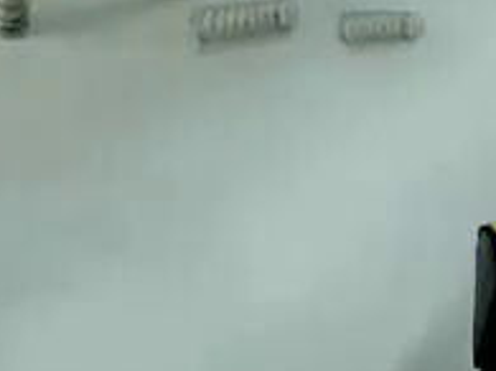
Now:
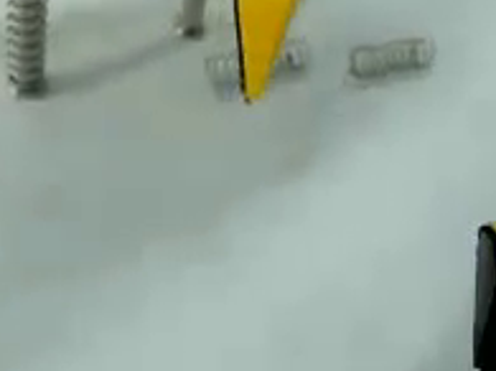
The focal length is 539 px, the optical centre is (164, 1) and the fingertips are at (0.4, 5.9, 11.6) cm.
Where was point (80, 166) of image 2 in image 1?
[63, 117]
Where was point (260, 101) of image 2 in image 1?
[247, 60]
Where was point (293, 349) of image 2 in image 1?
[280, 317]
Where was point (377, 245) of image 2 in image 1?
[365, 211]
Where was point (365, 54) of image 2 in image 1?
[353, 21]
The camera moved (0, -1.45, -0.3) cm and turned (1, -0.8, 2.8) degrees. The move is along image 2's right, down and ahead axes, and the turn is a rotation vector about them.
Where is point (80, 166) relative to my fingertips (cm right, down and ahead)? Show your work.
In image 1: (63, 117)
Lens distortion: too large to triangulate
Depth by eye ≈ 19.1 cm
Right of the camera ≈ -3.1 cm
Down from the camera ≈ 6.1 cm
Offset = (right, down, depth) - fingertips = (-3.1, 6.1, 19.1) - (0.4, 5.9, 11.6) = (-3.5, 0.2, 7.5) cm
Is that point where the fingertips would close? no
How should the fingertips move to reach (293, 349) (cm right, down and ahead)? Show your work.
In image 1: (280, 317)
Lens distortion: too large to triangulate
Depth by eye ≈ 13.4 cm
Right of the camera ≈ 3.9 cm
Down from the camera ≈ 10.5 cm
Offset = (right, down, depth) - fingertips = (3.9, 10.5, 13.4) - (0.4, 5.9, 11.6) = (3.5, 4.6, 1.8) cm
Is that point where the fingertips would close? no
